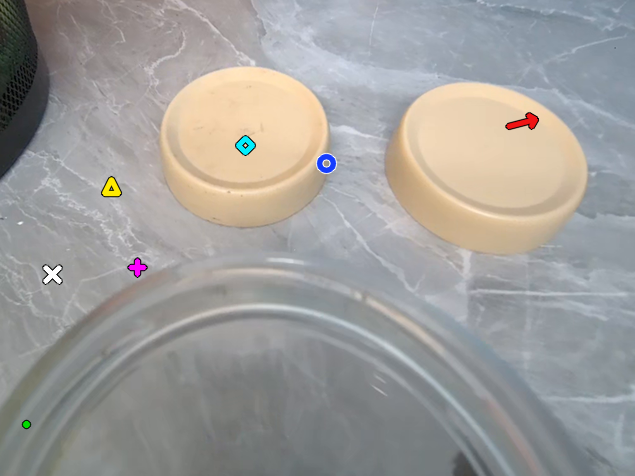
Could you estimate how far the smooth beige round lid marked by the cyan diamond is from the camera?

approx. 7.7 in

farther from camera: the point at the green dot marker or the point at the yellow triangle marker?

the point at the yellow triangle marker

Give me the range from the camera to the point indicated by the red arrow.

approx. 8.7 in

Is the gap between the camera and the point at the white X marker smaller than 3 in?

no

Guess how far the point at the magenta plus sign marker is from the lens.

approx. 7.0 in

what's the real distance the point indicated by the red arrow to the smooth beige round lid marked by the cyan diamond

approx. 5.5 in

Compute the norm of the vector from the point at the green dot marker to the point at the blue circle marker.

approx. 6.1 in

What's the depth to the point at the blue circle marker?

approx. 8.1 in

